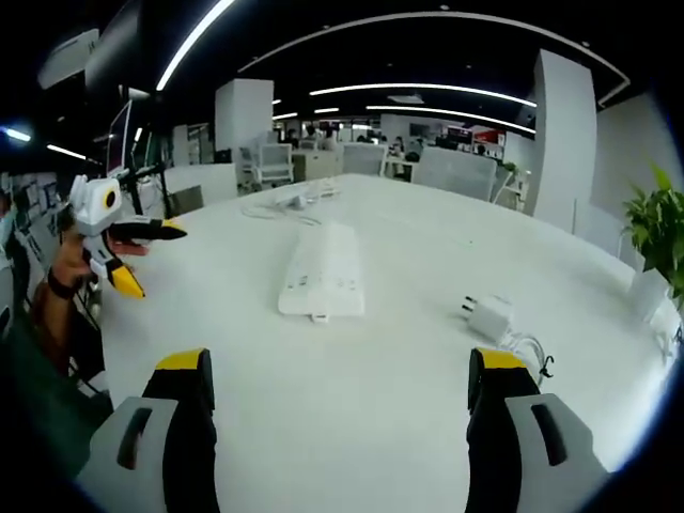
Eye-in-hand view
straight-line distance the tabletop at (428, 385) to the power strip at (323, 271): 16.4 cm
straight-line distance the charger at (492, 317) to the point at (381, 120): 555.8 cm
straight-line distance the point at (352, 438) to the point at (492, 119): 531.6 cm
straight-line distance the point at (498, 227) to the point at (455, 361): 51.3 cm
